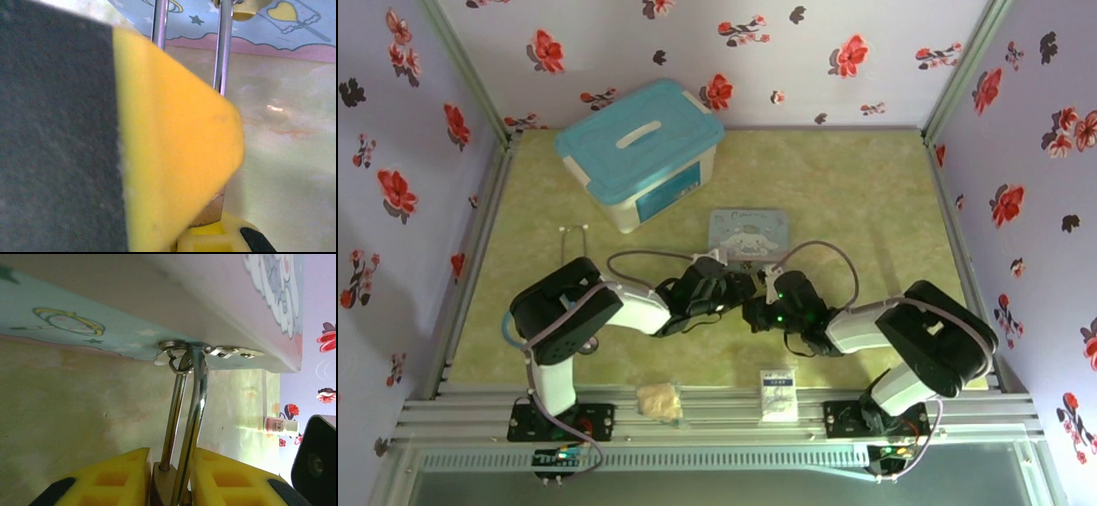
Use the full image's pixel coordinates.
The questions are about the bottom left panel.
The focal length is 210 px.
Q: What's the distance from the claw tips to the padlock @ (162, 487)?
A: About 20 mm straight-line.
